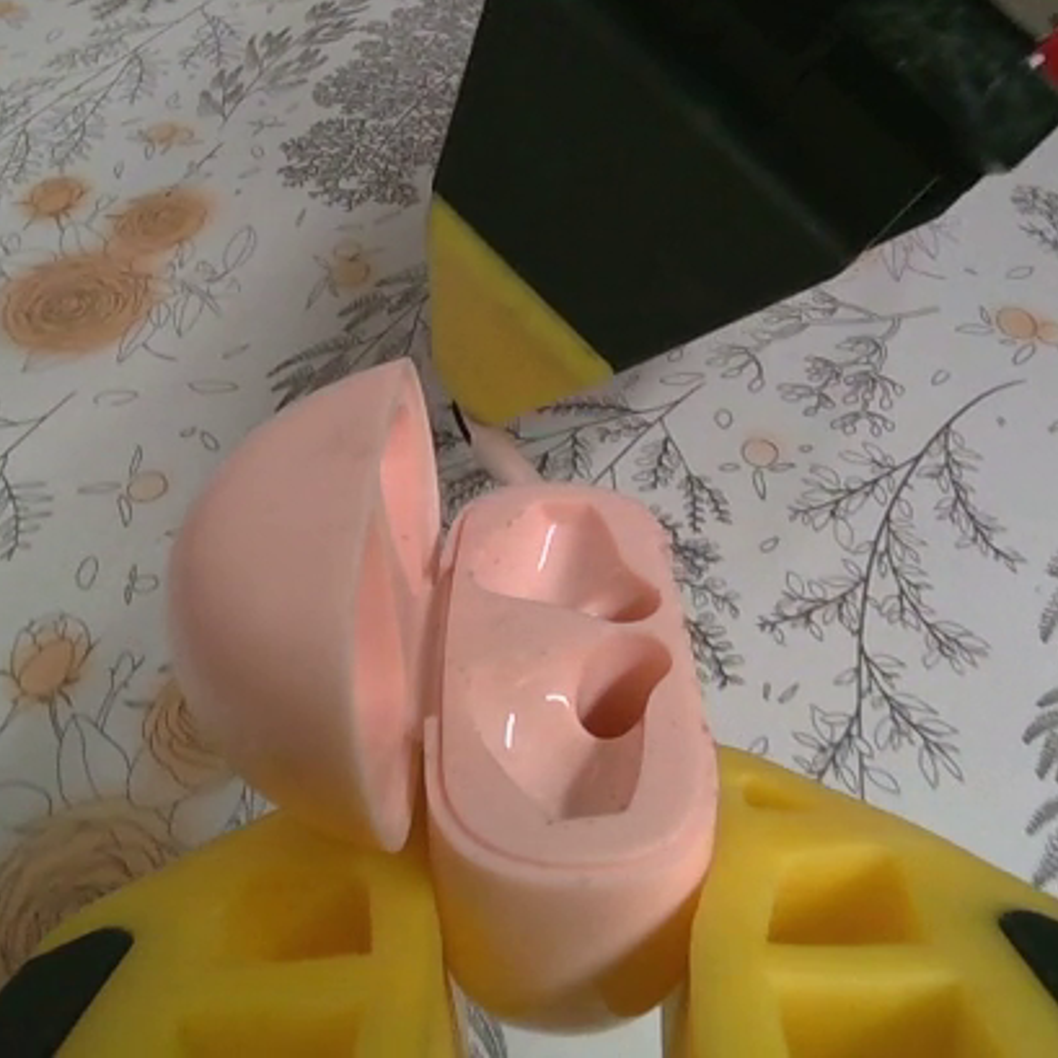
The salmon-pink charging case has a width of 4.3 centimetres.
The actual distance between the lid located at [303, 572] and the salmon-pink charging case located at [497, 671] is close to 2.1 centimetres.
